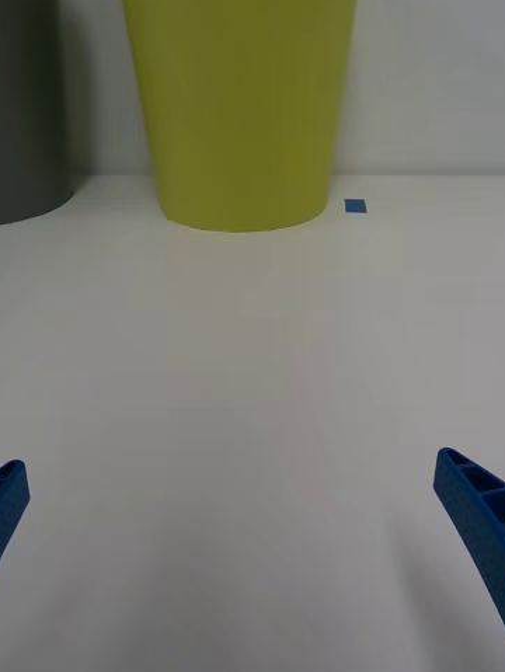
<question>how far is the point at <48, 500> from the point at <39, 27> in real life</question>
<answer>40.7 centimeters.</answer>
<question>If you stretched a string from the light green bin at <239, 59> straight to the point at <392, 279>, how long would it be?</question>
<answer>19.0 centimeters.</answer>
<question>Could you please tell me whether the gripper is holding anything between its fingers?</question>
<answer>No, it's empty.</answer>
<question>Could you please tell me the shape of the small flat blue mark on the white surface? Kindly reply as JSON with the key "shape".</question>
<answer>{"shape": "square"}</answer>
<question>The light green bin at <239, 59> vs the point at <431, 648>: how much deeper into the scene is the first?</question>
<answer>21.0 centimeters.</answer>
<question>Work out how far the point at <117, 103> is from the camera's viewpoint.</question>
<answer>57.7 centimeters.</answer>
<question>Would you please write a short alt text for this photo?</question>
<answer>A yellow-green container and a dark grey one stand at the back of a white surface, with blue gripper fingers in the foreground.</answer>
